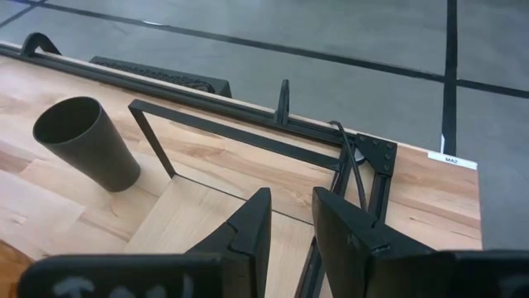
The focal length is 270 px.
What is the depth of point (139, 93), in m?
0.528
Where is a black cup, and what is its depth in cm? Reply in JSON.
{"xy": [91, 151], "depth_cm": 31.8}
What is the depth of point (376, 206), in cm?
35.1
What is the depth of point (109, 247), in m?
0.355
